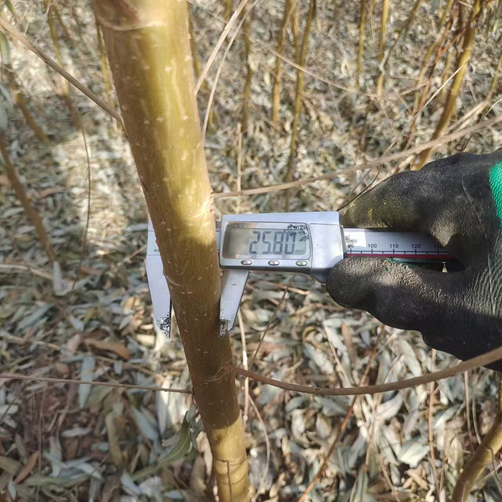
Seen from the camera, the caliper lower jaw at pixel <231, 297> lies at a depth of 0.259 m.
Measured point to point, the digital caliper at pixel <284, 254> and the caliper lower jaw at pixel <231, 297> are 0.040 m apart.
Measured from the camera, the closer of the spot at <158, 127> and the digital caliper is the spot at <158, 127>.
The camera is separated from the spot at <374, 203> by 0.302 m.
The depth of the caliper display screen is 0.284 m.
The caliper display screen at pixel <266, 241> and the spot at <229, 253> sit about 0.019 m from each other.
